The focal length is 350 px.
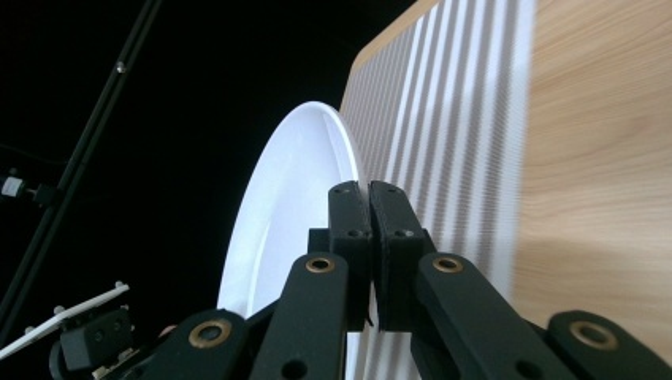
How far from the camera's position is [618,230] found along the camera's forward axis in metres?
0.160

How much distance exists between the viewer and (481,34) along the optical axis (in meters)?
0.296

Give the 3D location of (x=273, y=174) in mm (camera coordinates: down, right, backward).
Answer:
(-10, -43, -242)

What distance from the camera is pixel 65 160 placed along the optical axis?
90.5cm

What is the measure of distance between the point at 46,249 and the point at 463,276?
44.04 inches

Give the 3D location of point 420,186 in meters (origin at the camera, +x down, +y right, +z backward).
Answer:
(-0.003, 0.074, -0.299)

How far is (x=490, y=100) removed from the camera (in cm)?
26.0

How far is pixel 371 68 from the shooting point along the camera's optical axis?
47.7cm

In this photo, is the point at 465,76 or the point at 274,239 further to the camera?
the point at 465,76

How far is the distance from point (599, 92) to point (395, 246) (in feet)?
0.614

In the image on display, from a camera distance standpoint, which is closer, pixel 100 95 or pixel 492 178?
pixel 492 178

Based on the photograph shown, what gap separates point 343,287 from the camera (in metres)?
0.062

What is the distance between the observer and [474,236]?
0.231 metres

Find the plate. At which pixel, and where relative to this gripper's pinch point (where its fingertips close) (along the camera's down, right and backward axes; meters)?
(278,214), offset (0.011, -0.048, -0.126)

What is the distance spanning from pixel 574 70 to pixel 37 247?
3.747ft

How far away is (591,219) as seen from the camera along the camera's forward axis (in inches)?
6.77

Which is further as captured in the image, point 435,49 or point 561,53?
point 435,49

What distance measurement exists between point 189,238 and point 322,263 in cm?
105.8
